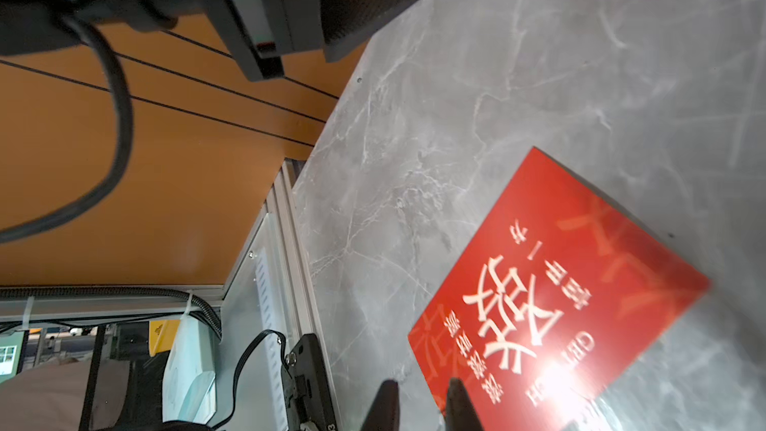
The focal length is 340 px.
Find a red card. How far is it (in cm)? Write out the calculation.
Pixel: (561, 293)
Opposite edges: (456, 262), (611, 381)
Size in the image = √((611 - 456)² + (381 - 262)²) = 195 px
Actual size ≈ 9.3 cm
Depth = focal length · actual size / size in the image = 340 · 9.3 / 195 = 16.2 cm
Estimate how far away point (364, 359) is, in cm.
26.5
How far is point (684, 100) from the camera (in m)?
0.135
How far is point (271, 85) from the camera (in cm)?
36.8
